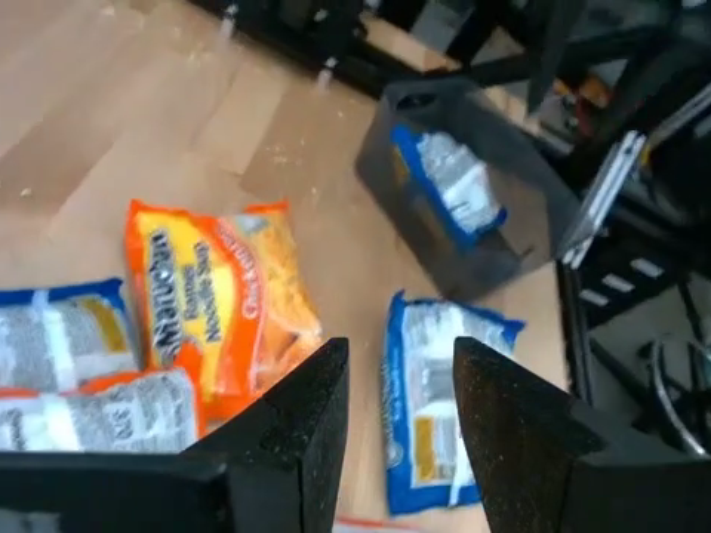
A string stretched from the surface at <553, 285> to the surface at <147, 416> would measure 41.2 cm.
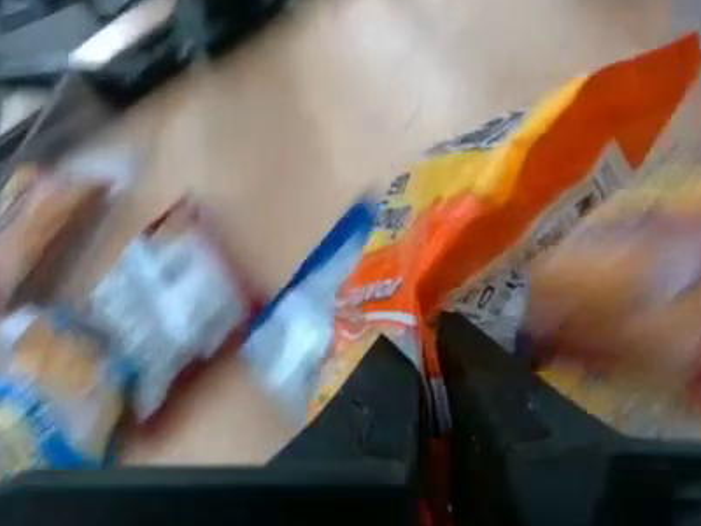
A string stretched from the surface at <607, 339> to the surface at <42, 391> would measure 33.0 cm.
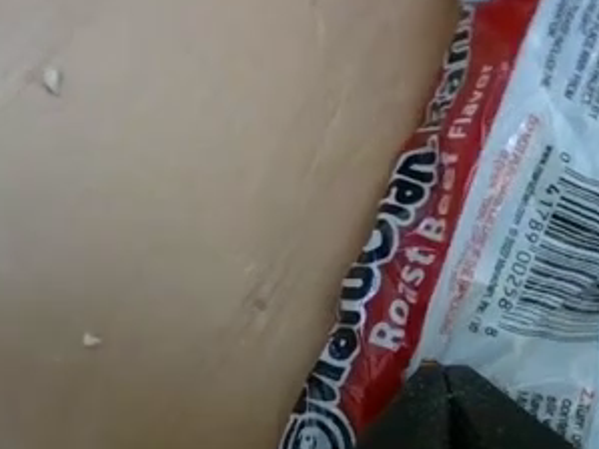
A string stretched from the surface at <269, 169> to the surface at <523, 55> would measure 4.9 cm.
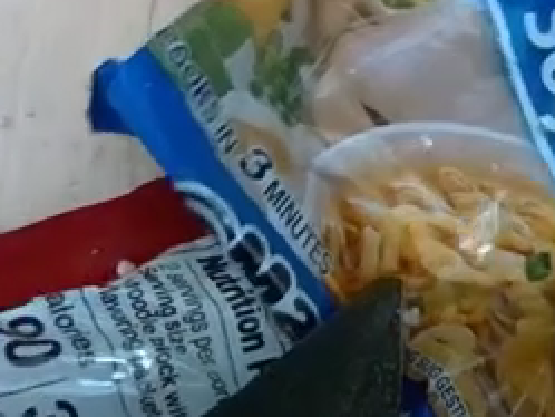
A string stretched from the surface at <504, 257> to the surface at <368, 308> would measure 2.7 cm.
